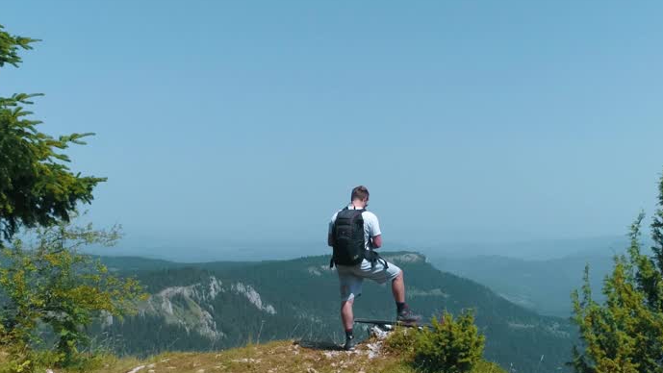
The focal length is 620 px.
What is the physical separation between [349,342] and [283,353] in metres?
1.24

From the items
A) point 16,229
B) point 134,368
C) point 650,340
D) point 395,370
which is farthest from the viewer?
point 134,368

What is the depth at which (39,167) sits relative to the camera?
658 centimetres

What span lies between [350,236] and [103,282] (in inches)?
242

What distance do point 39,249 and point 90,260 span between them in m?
0.99

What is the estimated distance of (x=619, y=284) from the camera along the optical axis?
6697 mm

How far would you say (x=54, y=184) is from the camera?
677 centimetres

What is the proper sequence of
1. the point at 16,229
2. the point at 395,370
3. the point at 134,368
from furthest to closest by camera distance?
the point at 134,368 > the point at 395,370 > the point at 16,229

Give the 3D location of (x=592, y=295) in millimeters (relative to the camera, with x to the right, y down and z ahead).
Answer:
(2996, 1251, 6796)

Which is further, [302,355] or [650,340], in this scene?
[302,355]

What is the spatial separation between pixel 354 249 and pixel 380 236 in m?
0.68

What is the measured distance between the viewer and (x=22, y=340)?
12896 millimetres

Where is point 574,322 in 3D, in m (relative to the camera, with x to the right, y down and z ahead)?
(2.84, 1.58, 6.90)

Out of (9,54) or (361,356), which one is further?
(361,356)

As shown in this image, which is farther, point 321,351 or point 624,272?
point 321,351

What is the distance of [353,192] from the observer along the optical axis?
11.1m

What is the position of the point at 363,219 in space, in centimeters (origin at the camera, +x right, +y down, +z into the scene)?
(59, 59, 1085)

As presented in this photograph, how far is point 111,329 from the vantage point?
675 inches

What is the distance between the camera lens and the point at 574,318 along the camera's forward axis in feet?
21.8

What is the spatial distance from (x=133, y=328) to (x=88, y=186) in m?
71.2

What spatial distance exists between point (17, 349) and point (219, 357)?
399 cm

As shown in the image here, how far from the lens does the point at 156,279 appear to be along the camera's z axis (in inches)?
3181

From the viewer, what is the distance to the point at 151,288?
2915 inches
